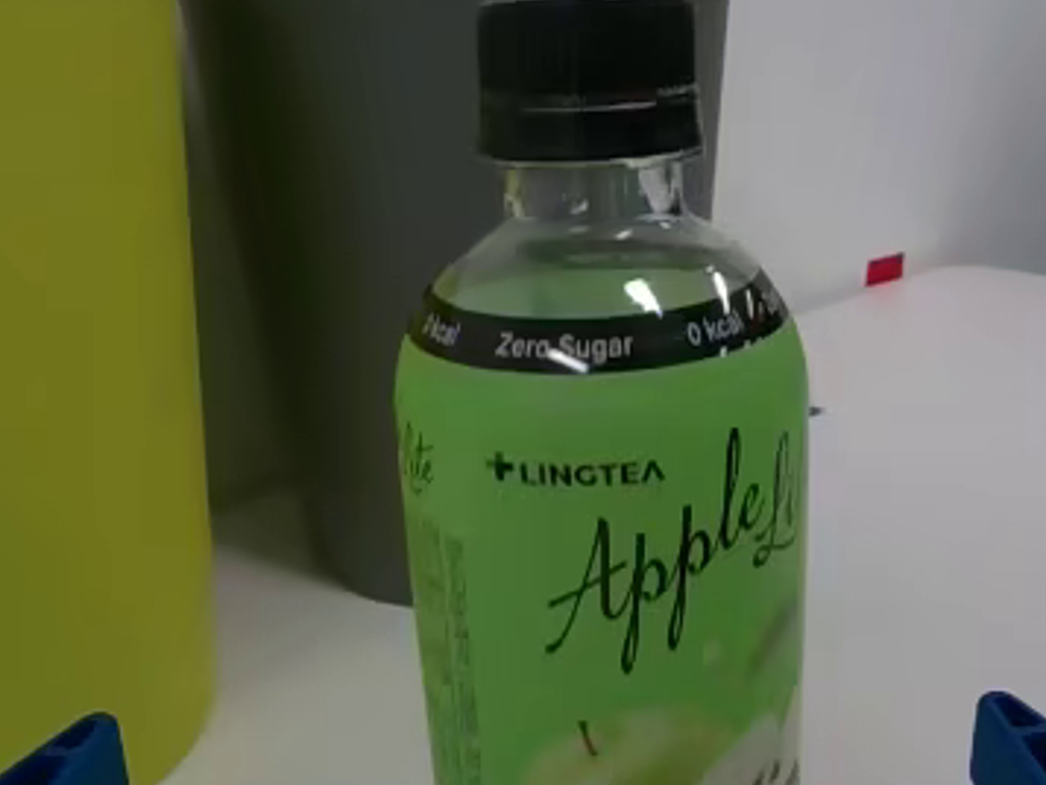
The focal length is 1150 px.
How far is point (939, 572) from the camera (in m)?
0.423
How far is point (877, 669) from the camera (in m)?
0.365
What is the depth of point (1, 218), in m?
0.252
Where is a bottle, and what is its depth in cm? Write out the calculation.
Location: (610, 640)
Edge pixels: (414, 610), (804, 610)
Size in pixels = 804 - 414 = 390 px
Actual size ≈ 5.9 cm
Depth = focal length × actual size / size in pixels = 1150 × 5.9 / 390 = 17.4 cm
